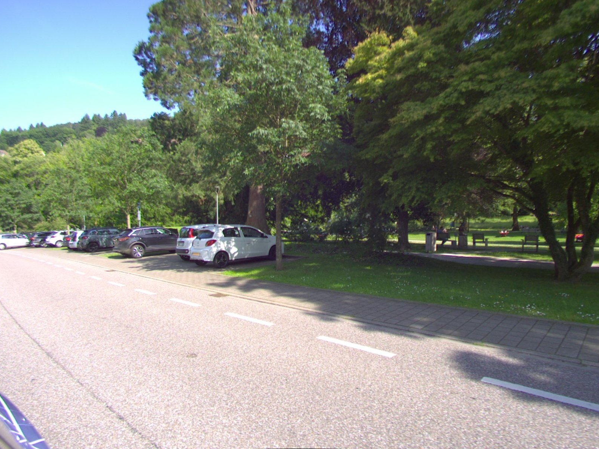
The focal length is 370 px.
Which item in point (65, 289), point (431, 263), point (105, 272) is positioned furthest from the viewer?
point (105, 272)

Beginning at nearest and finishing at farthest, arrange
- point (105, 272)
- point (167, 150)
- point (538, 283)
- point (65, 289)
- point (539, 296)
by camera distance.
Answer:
point (539, 296), point (538, 283), point (65, 289), point (105, 272), point (167, 150)

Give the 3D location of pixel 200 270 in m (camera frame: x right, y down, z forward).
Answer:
(-3.42, 1.54, 12.93)

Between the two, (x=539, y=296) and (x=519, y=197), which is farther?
(x=519, y=197)

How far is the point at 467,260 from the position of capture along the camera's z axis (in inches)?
604

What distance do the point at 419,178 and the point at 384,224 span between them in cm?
523

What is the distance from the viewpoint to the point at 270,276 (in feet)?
34.5

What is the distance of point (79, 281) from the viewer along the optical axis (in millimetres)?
11567

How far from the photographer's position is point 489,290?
7619 mm

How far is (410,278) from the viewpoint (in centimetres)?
960

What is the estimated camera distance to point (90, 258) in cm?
2125

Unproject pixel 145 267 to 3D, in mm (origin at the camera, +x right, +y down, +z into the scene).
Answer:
(-6148, 1658, 14952)

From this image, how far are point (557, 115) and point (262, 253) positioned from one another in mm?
10599

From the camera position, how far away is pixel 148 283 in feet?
35.2

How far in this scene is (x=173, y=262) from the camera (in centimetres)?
1642

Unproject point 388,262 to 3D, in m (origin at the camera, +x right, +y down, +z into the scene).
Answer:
(3.08, 1.29, 12.97)

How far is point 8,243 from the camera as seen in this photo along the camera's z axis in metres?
36.0

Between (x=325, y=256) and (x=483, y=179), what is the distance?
26.0 feet

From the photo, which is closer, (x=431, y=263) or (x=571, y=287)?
(x=571, y=287)

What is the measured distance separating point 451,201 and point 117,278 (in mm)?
10246

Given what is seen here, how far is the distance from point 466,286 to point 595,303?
227cm

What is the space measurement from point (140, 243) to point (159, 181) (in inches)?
156
